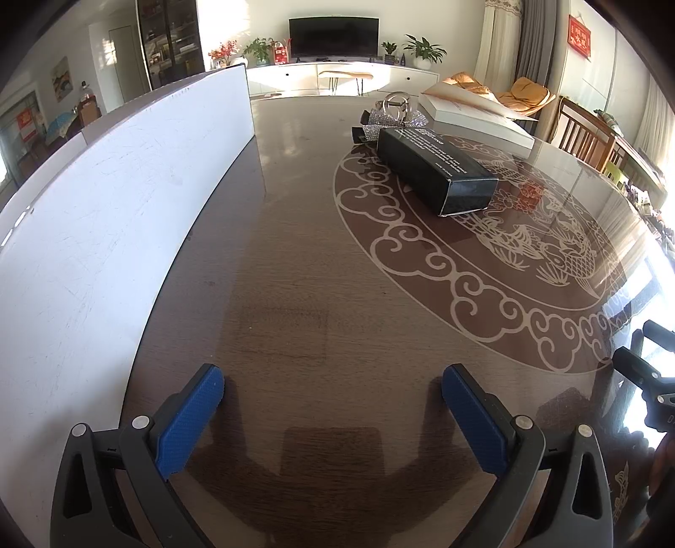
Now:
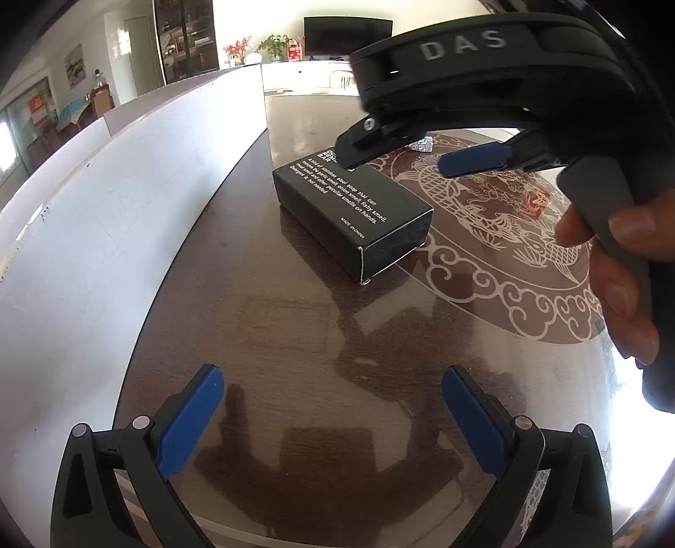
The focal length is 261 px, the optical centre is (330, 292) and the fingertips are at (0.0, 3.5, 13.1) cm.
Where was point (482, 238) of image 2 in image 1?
[504, 258]
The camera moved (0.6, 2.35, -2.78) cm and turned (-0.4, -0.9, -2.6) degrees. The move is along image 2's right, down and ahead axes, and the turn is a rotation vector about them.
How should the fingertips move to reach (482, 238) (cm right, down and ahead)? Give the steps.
In image 1: (504, 258)
Lens distortion: too large to triangulate
Estimated depth ≈ 18.2 cm
Right of the camera ≈ 12.3 cm
Down from the camera ≈ -4.4 cm
Offset = (right, down, depth) − fingertips = (12.3, -4.4, 18.2) − (0.0, 3.5, 13.1) = (12.3, -7.9, 5.1) cm
Would closing now pinch that exact spot? no
